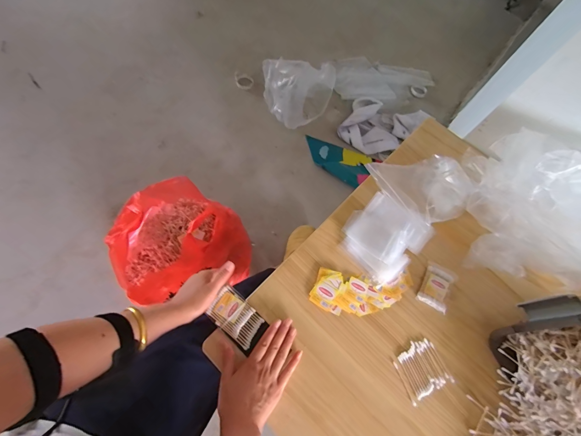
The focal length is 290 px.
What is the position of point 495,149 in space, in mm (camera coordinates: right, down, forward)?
(443, -147, 627)

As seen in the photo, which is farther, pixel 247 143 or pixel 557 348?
pixel 247 143

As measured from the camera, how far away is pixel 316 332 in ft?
1.76

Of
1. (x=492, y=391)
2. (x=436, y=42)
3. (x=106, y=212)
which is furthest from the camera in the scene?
(x=436, y=42)

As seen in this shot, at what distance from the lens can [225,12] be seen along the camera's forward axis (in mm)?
1640

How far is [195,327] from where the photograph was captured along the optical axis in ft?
1.81

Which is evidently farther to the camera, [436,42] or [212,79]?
[436,42]

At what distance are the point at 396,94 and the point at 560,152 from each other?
1180 mm

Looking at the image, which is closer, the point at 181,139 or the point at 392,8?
the point at 181,139

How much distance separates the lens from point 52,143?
1254 millimetres

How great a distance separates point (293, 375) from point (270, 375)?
0.06 metres

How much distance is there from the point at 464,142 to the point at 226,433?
31.56 inches

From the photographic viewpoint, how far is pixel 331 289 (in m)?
0.55

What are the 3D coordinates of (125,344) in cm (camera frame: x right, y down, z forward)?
(-21.5, 16.4, 37.7)

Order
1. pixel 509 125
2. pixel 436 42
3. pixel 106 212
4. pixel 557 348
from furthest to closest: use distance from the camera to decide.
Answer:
pixel 436 42
pixel 106 212
pixel 509 125
pixel 557 348

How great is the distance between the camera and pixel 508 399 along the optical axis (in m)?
0.52

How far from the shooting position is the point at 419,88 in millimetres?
1630

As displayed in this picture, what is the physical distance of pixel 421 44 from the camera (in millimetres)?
2049

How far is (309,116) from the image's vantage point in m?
1.42

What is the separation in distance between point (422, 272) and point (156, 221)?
0.77m

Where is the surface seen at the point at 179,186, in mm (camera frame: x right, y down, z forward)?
(-356, -103, 932)

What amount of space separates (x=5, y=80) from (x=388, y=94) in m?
1.83

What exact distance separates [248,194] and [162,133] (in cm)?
46.7
